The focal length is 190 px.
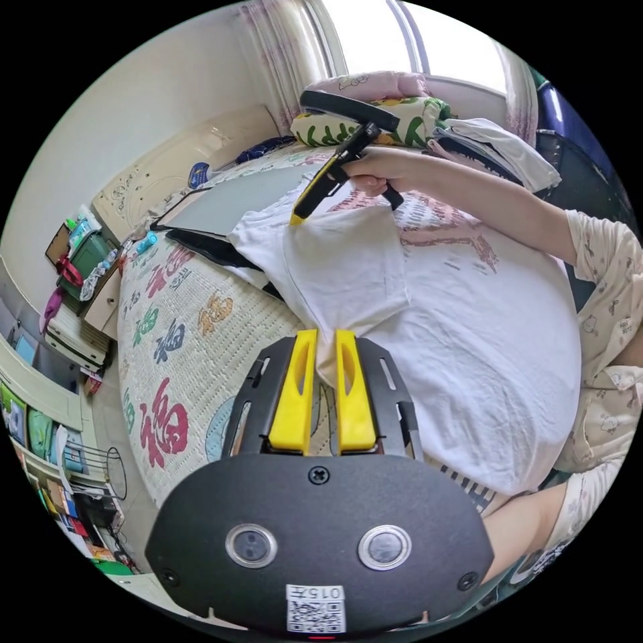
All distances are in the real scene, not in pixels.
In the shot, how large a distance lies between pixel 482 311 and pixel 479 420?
0.223 metres

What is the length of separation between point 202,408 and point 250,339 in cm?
20.9

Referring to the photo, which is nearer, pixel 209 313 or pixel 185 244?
pixel 209 313

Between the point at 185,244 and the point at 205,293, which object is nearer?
the point at 205,293

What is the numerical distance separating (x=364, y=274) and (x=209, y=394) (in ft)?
1.530

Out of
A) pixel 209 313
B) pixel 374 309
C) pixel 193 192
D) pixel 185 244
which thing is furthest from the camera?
pixel 193 192

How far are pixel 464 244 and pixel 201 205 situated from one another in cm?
197.6

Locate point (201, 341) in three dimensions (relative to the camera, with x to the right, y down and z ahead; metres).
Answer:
(-0.345, 0.038, 0.468)

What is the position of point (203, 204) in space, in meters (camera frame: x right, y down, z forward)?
(-1.094, -1.130, 1.300)

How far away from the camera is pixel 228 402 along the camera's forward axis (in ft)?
1.197

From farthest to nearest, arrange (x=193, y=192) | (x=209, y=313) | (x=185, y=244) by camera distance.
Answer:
(x=193, y=192), (x=185, y=244), (x=209, y=313)

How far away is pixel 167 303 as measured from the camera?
2.052 feet

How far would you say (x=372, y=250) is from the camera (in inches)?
17.98

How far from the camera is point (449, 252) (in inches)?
15.90

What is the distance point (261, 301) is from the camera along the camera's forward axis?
48.4 cm

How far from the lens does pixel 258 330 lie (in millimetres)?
440

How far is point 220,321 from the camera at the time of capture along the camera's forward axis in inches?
18.97

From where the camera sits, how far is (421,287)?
1.226 feet

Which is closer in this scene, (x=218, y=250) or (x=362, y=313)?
(x=362, y=313)

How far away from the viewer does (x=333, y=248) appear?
0.493m

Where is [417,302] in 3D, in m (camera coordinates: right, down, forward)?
(0.196, -0.052, 0.360)

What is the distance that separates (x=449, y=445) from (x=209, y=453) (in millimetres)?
463

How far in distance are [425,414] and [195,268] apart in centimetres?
91.0
